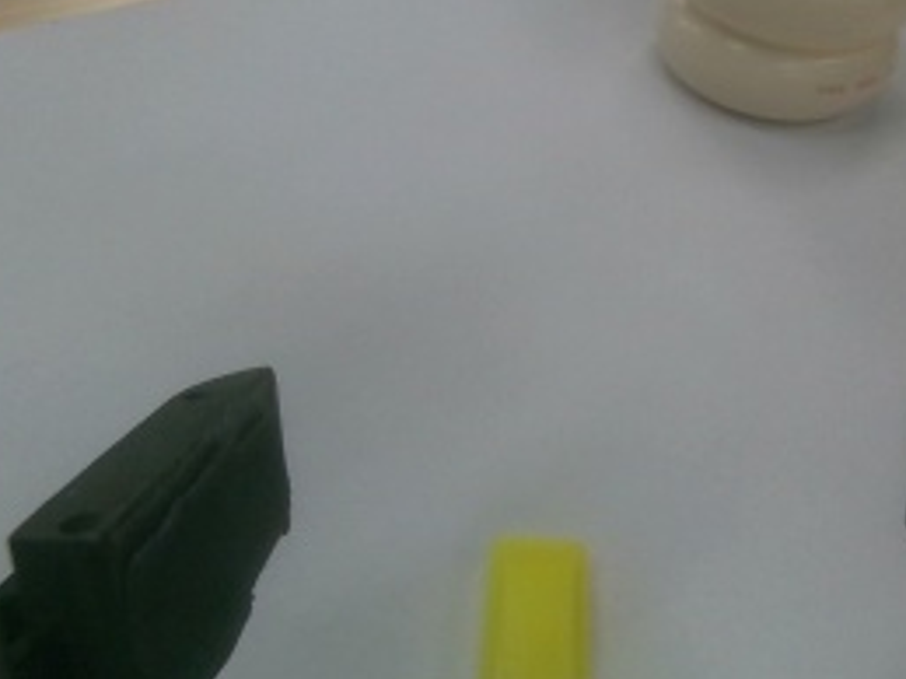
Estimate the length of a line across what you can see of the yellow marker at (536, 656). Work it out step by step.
Actual size ≈ 2.4 cm
Opposite edges: (480, 656), (589, 656)
Apparent size = 589 - 480 = 109 px
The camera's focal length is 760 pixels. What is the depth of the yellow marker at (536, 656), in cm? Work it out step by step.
Distance from the camera = focal length * actual size / apparent size = 760 * 2.4 / 109 = 16.7 cm
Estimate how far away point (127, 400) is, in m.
0.214
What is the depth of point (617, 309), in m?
0.247
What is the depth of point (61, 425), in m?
0.208
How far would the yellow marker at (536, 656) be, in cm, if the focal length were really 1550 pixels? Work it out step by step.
Distance from the camera = focal length * actual size / apparent size = 1550 * 2.4 / 109 = 34.1 cm
